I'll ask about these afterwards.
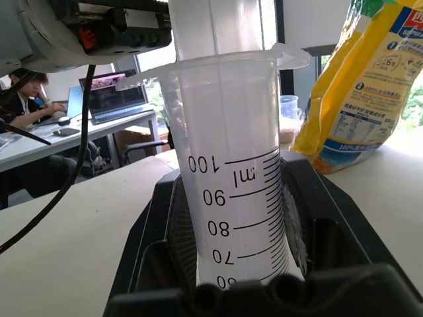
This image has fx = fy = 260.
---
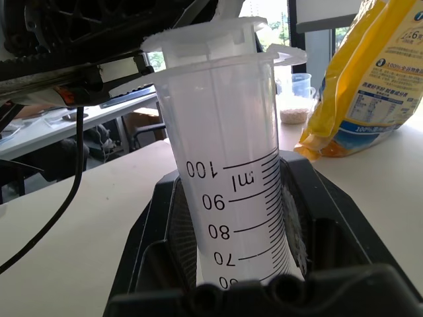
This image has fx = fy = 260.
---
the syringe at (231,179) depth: 7.0cm
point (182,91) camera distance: 6.7cm
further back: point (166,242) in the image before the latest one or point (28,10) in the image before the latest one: point (28,10) in the image before the latest one
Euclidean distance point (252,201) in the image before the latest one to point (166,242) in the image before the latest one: 2.7cm
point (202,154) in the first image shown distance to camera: 7.2cm
